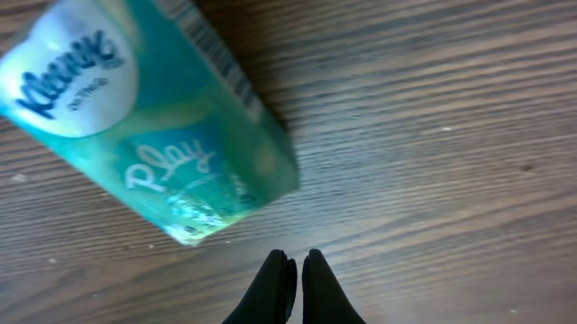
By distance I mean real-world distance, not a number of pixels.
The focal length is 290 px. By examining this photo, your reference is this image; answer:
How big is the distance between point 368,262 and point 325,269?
9.6 centimetres

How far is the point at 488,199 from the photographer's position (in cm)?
13.7

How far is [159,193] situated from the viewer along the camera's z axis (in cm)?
8.4

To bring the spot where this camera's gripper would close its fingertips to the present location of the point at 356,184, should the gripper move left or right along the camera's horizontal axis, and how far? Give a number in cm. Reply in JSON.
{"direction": "right", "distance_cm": 3.0}

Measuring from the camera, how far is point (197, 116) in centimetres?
7.6

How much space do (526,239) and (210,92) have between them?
180 millimetres

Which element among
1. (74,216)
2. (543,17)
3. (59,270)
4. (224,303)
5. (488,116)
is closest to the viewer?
(543,17)

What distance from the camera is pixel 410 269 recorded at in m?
0.169

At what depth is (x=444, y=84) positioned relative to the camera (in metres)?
0.101

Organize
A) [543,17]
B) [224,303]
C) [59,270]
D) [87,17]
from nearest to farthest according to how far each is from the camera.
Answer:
[87,17] < [543,17] < [59,270] < [224,303]

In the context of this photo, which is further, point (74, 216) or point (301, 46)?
point (74, 216)

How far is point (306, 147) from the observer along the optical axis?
11.5cm

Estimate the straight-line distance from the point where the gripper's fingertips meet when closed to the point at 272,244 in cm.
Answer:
5.6

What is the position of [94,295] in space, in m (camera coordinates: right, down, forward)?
(-0.116, 0.079, 0.172)

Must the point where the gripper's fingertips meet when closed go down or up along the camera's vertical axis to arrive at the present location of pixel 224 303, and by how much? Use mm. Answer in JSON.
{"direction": "down", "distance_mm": 55}

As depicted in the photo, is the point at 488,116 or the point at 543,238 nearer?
the point at 488,116

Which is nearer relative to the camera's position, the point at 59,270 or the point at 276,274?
the point at 276,274

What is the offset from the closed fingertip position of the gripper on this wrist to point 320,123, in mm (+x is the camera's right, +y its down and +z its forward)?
(12, -48, 13)

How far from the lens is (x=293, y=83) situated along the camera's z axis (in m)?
0.099

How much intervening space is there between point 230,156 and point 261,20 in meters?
0.041

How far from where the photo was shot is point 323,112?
0.106 meters

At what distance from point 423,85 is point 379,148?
28mm

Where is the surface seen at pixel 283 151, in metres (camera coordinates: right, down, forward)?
(-0.002, -0.004, 0.101)

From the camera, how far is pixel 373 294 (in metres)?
0.185

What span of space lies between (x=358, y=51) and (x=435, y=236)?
0.108 m

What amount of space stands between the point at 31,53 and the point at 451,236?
0.582 ft

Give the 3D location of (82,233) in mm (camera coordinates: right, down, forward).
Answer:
(-99, 34, 139)
